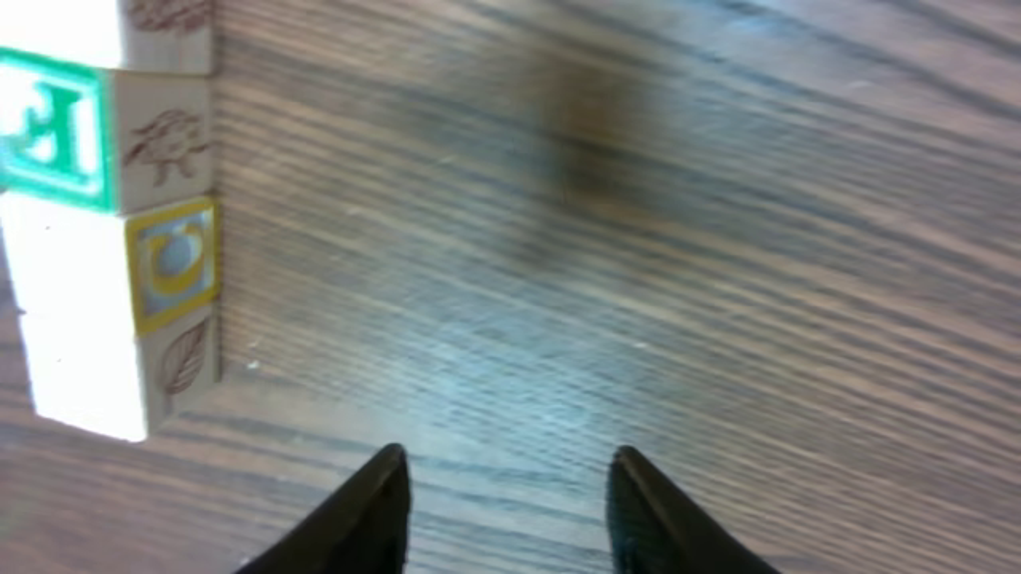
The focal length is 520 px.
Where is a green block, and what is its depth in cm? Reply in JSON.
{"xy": [58, 152], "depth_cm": 10.5}
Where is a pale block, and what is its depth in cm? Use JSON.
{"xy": [115, 381], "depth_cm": 12.5}
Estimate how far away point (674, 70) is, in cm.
10.8
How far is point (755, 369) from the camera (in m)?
0.126
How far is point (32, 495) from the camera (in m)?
0.192
